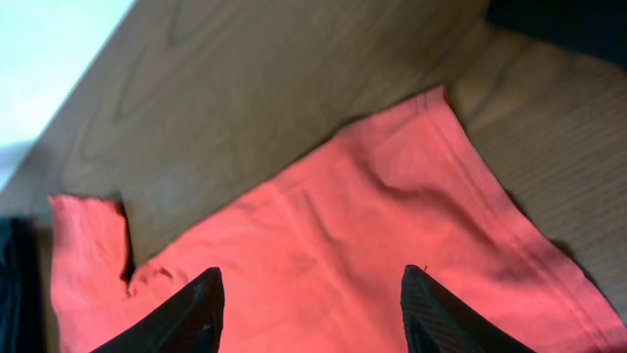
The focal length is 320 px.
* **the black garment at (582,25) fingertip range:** 202 millimeters.
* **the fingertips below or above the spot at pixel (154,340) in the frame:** Above.
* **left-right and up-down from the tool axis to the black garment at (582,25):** Right by 147 millimeters / up by 74 millimeters.
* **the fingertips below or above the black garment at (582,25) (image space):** Below.
